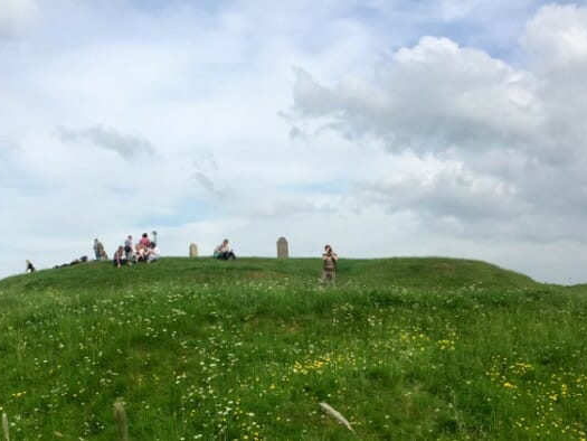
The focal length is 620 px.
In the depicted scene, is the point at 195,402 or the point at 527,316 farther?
the point at 527,316

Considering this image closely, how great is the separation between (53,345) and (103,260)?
30361 millimetres

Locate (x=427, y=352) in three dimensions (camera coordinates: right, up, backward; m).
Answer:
(2.96, -2.91, -13.95)

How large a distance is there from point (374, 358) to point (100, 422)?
19.0 feet

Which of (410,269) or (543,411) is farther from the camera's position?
(410,269)

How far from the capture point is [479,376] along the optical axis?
12.8 meters

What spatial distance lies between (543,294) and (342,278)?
15742mm

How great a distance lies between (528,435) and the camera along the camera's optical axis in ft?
35.1

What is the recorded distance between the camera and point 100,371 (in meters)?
13.2

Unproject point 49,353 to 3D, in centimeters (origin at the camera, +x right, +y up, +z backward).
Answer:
(-572, -311, -1424)

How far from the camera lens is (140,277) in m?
35.8

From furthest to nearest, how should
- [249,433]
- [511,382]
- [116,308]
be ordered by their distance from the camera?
1. [116,308]
2. [511,382]
3. [249,433]

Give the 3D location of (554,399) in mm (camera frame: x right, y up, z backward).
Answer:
(4922, -3382, -12071)

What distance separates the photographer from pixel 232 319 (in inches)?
636

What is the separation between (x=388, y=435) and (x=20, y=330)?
10260 mm

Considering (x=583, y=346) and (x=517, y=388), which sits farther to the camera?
(x=583, y=346)

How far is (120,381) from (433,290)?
1235cm

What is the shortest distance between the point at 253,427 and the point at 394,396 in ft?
9.35

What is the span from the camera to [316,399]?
1159 centimetres

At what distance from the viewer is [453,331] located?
1597cm

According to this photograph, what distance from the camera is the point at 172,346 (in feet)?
46.9

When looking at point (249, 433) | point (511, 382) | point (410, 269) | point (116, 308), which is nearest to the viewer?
point (249, 433)

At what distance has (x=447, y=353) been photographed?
13.9 m
